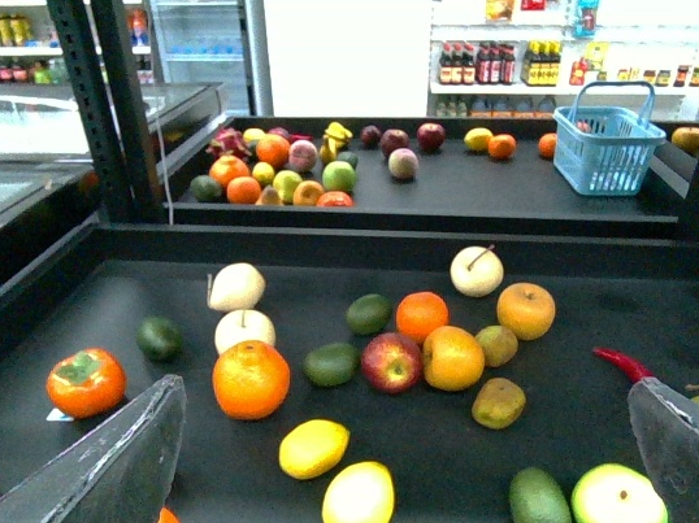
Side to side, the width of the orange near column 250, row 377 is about 10 centimetres.
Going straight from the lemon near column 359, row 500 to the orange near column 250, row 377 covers 21 centimetres.
